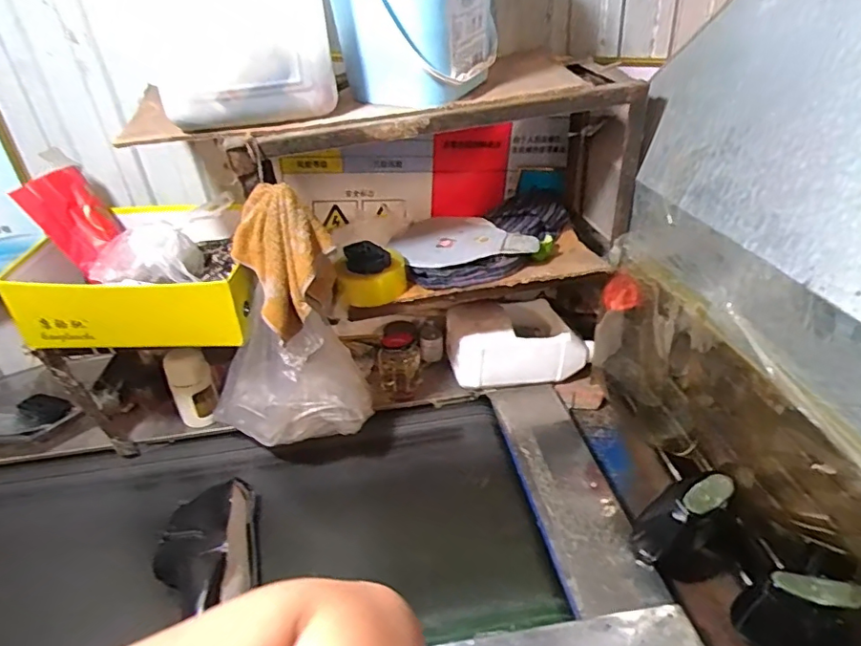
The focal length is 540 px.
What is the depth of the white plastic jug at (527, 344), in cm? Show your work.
Endpoints: (447, 355), (590, 343)
Actual size ≈ 30.1 cm
Size in pixels = √((590 − 447)² + (355 − 343)²) = 144 px
Depth = focal length × actual size ÷ size in pixels = 540 × 30.1 ÷ 144 = 112.9 cm
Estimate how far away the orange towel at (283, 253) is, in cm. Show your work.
Endpoints: (262, 183), (328, 316)
Actual size ≈ 21.0 cm
Size in pixels = √((328 − 262)² + (316 − 183)²) = 148 px
Depth = focal length × actual size ÷ size in pixels = 540 × 21.0 ÷ 148 = 76.6 cm
